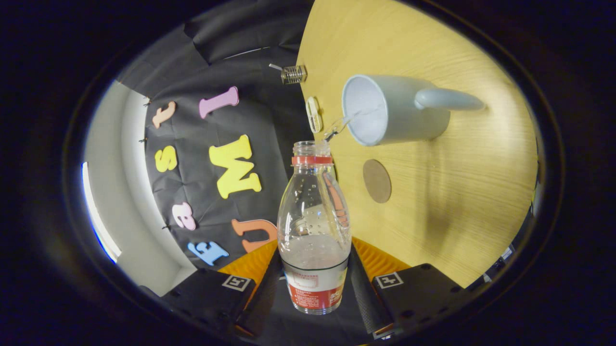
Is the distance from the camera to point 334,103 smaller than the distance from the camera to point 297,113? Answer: yes
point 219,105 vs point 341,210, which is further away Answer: point 219,105
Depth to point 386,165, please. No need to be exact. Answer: around 236 millimeters
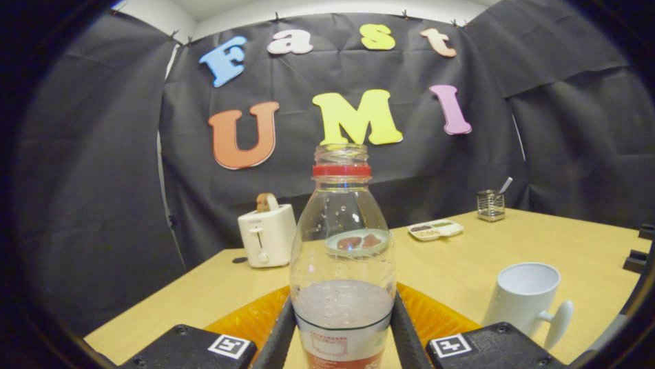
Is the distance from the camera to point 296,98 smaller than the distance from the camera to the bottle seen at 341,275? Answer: no
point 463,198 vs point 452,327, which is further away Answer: point 463,198
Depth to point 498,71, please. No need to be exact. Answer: around 874 millimeters
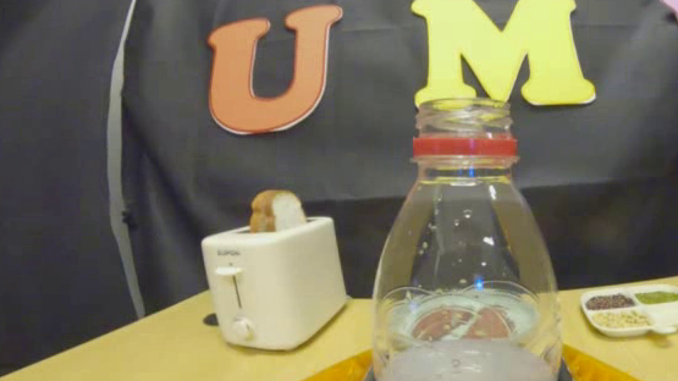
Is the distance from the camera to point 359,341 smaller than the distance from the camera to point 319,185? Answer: yes
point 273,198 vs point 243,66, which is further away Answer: point 243,66
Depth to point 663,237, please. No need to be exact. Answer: around 549 millimeters
